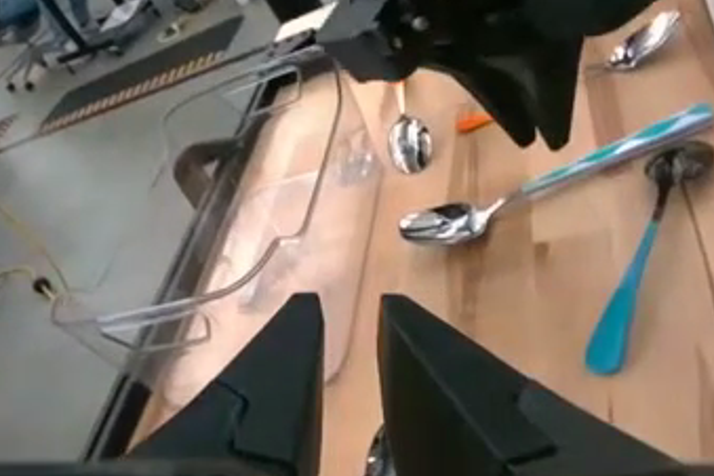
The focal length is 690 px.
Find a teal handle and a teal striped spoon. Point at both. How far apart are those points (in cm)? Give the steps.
Teal handle: pixel (691, 121), depth ≈ 41.0 cm
Teal striped spoon: pixel (447, 226), depth ≈ 43.7 cm
Offset across the image ≈ 15.6 cm
Depth offset = 43.7 - 41.0 = 2.7 cm
Distance = √(offset across the image² + depth offset²) = √(15.6² + 2.7²) = 15.8 cm
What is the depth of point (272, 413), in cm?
6.7
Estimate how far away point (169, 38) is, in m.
4.30
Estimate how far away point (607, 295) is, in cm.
36.1
